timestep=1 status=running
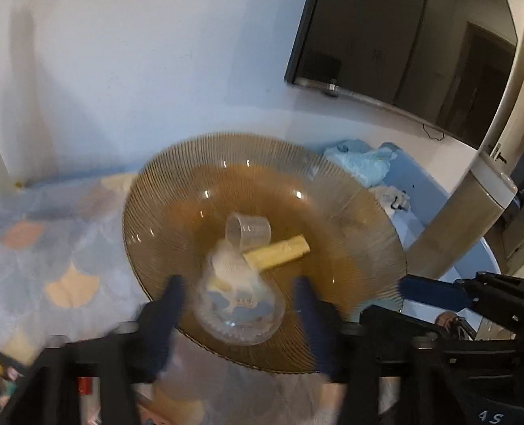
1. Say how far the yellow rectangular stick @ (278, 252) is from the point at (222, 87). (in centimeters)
Roughly 22.4 cm in a straight line.
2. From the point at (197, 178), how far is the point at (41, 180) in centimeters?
~24.0 cm
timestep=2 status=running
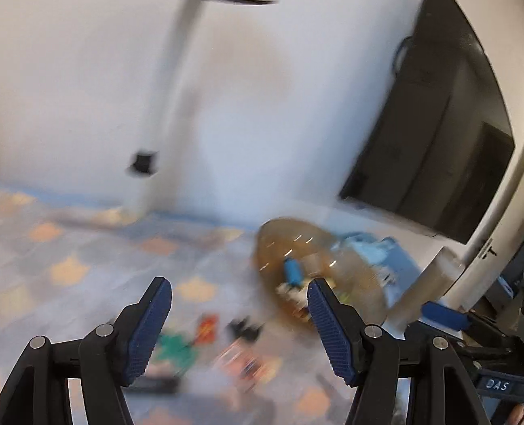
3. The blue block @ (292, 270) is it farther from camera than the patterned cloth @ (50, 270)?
Yep.
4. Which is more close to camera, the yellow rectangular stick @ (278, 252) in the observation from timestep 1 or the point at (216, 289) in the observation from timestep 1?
The nearer one is the point at (216, 289) in the observation from timestep 1.
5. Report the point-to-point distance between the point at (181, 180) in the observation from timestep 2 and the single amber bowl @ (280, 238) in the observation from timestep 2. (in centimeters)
My estimate is 20.8 cm.
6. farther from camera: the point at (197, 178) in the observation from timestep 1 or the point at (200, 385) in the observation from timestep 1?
The point at (197, 178) in the observation from timestep 1 is the more distant one.
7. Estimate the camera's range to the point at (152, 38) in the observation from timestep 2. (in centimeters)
I'd estimate 28.0 cm.
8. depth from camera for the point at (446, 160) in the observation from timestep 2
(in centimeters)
I'd say 48.5 cm.
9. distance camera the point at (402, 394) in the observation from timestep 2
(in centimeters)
29.3 cm or so.
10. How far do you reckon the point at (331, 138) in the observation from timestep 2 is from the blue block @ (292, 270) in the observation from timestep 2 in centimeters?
Just about 27.4 cm.
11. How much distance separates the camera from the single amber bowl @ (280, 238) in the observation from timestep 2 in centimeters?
Approximately 44.0 cm.
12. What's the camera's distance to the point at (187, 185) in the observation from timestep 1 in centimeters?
It's roughly 24.7 cm from the lens.
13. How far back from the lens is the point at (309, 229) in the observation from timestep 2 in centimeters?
Maybe 48.3 cm.
